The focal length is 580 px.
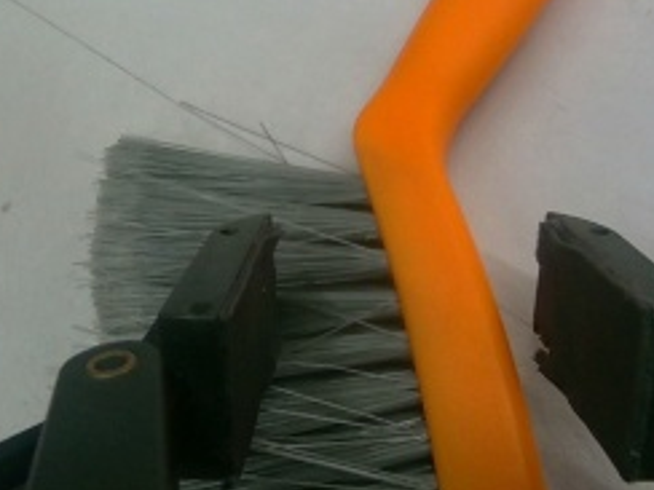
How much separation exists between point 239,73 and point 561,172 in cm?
8.5

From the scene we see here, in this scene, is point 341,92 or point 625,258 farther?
point 341,92

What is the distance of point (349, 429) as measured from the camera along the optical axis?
94 mm

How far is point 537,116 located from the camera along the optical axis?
0.428ft

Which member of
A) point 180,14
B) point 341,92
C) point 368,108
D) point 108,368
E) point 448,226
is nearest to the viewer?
point 108,368

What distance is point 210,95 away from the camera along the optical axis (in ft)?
0.500

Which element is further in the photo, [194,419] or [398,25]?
[398,25]

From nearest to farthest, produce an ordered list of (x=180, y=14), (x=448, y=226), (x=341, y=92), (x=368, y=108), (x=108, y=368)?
(x=108, y=368), (x=448, y=226), (x=368, y=108), (x=341, y=92), (x=180, y=14)

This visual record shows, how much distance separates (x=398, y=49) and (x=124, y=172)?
0.075 metres

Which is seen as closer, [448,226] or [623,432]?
[623,432]

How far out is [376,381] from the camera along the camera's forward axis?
0.096 m

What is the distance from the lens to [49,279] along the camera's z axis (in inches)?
5.56

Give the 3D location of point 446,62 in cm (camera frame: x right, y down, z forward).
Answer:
(2.4, -3.6, 11.2)

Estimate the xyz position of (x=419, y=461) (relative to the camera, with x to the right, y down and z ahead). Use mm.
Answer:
(14, 34, 90)

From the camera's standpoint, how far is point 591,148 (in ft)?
0.410

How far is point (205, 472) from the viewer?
73mm

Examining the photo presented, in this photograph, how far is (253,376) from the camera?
3.18 inches

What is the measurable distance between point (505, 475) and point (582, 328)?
0.076 ft

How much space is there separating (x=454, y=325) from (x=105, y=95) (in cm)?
11.9

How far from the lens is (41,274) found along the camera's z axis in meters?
0.142

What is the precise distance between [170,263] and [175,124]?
48mm

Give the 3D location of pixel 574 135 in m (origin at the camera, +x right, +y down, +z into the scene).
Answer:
(0.056, -0.025, 0.127)
